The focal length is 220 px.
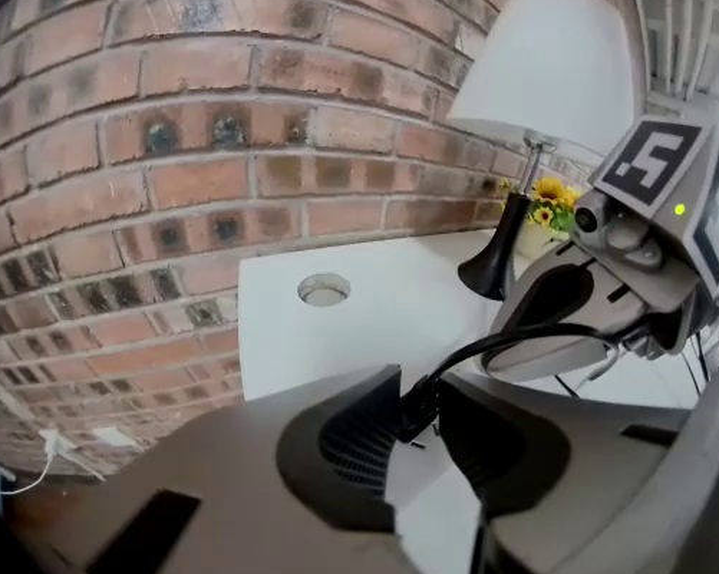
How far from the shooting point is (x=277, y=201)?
25.6cm

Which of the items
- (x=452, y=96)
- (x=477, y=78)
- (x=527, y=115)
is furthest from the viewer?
(x=452, y=96)

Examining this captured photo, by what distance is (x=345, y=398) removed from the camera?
71 mm

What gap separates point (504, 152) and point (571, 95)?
33.9cm

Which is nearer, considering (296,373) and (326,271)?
(296,373)

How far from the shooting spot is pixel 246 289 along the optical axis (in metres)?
0.237

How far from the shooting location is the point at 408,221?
1.161 ft

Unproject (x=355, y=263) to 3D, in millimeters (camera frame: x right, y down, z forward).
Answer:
(-6, -32, 292)

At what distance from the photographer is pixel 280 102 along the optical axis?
0.609ft

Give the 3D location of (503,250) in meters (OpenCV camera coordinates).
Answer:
(0.180, -0.044, 0.233)

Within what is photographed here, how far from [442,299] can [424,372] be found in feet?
0.338

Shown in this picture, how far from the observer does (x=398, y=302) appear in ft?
0.776

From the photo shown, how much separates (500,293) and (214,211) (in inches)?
14.36

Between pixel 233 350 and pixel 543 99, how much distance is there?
0.506m

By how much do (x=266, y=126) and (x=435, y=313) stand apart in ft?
0.905

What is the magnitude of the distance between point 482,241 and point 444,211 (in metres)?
0.107

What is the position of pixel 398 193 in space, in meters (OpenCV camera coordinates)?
(0.056, -0.146, 0.312)

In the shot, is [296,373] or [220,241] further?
[220,241]

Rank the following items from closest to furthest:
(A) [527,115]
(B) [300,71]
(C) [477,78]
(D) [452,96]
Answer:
(A) [527,115]
(C) [477,78]
(B) [300,71]
(D) [452,96]

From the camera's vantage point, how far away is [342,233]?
31.9cm

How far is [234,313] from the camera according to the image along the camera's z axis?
0.323 meters

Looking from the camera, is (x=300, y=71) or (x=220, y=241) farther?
(x=220, y=241)

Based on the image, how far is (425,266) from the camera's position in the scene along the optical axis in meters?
0.298
